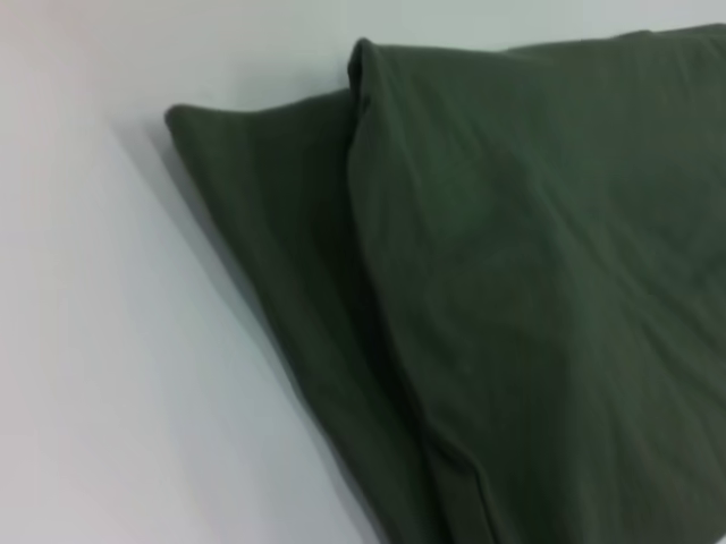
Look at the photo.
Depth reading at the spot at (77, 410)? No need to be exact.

8 inches.

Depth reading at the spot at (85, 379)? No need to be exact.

8 inches.

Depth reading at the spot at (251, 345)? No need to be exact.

9 inches.

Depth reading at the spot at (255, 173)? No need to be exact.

10 inches.

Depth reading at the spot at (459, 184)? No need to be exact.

11 inches.

